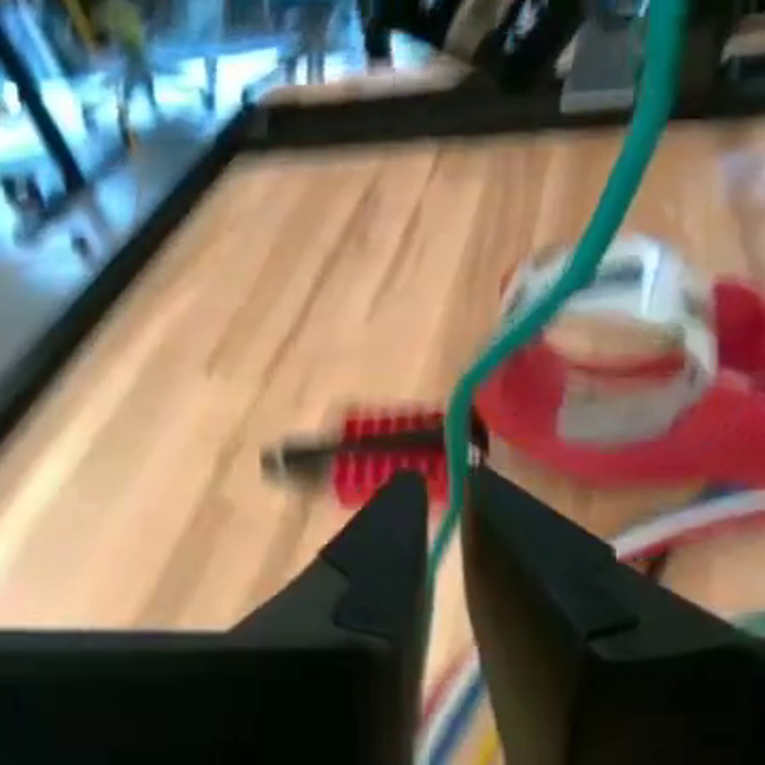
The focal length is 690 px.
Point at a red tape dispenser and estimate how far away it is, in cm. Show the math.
Pixel: (642, 411)
Endpoints: (639, 483), (737, 282)
Span in the image = sqrt((737 - 639)**2 + (483 - 282)**2) = 224 px
Actual span ~ 8.3 cm
Distance = focal length * actual span / span in the image = 690 * 8.3 / 224 = 25.6 cm
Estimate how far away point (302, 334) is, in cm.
40.6
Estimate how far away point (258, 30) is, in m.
2.88
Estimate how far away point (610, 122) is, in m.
0.49
